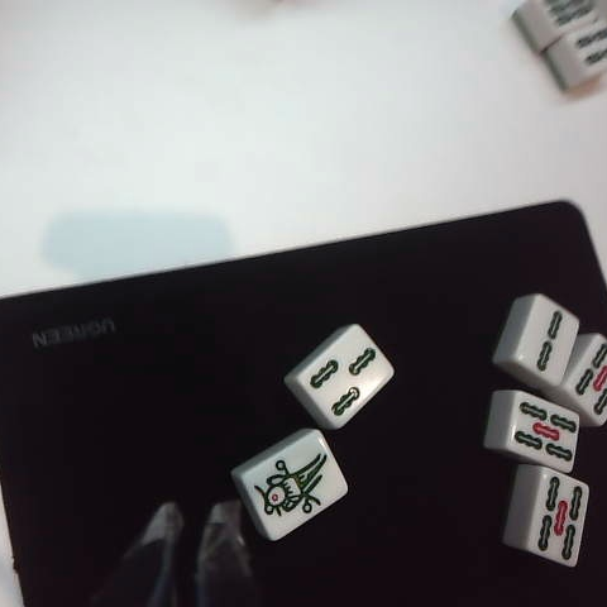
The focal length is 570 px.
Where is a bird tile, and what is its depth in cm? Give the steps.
Pixel: (288, 484)
Opposite edges: (248, 509), (334, 458)
Span in pixels = √((334 − 248)² + (509 − 458)²) = 100 px
True span ≈ 4.5 cm
Depth = focal length × true span ÷ span in pixels = 570 × 4.5 ÷ 100 = 25.6 cm
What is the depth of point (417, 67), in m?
0.359
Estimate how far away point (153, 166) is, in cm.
29.2
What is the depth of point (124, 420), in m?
0.260
